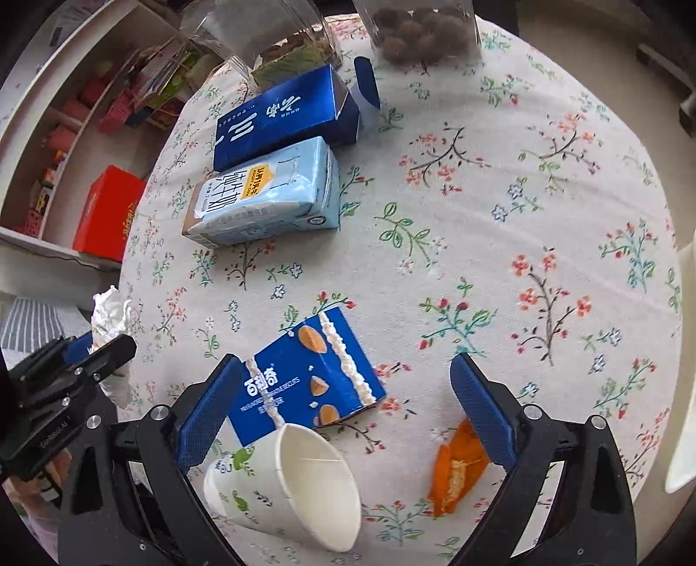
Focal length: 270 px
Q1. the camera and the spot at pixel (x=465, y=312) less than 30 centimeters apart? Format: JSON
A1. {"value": true}

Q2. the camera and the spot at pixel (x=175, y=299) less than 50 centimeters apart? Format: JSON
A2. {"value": true}

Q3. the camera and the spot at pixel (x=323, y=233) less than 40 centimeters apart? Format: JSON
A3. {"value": true}

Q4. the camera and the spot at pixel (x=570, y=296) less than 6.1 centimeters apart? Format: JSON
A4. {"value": false}

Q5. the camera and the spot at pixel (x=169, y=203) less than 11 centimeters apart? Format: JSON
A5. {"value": false}

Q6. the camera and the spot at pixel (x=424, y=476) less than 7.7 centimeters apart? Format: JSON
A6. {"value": false}

